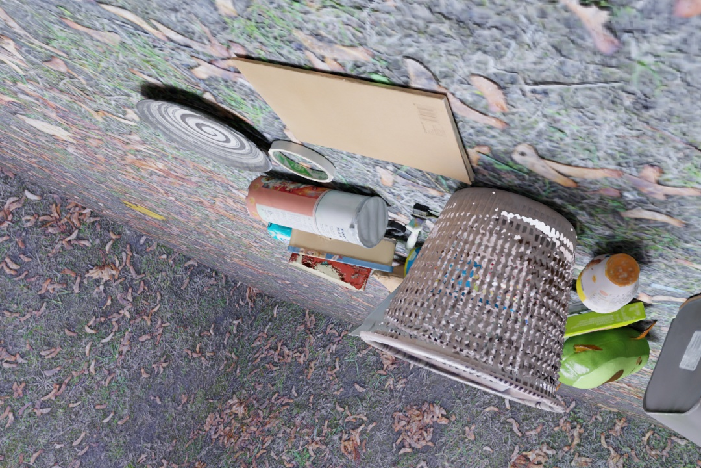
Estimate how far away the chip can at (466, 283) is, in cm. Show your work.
Edges: (405, 271), (507, 307)
Physical span across the line of sight ≈ 16.7 cm
Span in the image = √((507 - 405)² + (307 - 271)²) = 108 px
Focal length ≈ 600 px
Depth = focal length × physical span / span in the image = 600 × 16.7 / 108 = 92.8 cm
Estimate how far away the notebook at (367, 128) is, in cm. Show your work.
Edges: (231, 59), (471, 183)
Physical span across the line of sight ≈ 25.9 cm
Span in the image = √((471 - 231)² + (183 - 59)²) = 270 px
Depth = focal length × physical span / span in the image = 600 × 25.9 / 270 = 57.6 cm
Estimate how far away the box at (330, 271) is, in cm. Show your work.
Edges: (289, 262), (367, 280)
Physical span across the line of sight ≈ 17.5 cm
Span in the image = √((367 - 289)² + (280 - 262)²) = 80 px
Depth = focal length × physical span / span in the image = 600 × 17.5 / 80 = 131.2 cm
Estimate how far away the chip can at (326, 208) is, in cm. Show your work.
Edges: (248, 191), (387, 226)
Physical span across the line of sight ≈ 20.5 cm
Span in the image = √((387 - 248)² + (226 - 191)²) = 143 px
Depth = focal length × physical span / span in the image = 600 × 20.5 / 143 = 86.0 cm
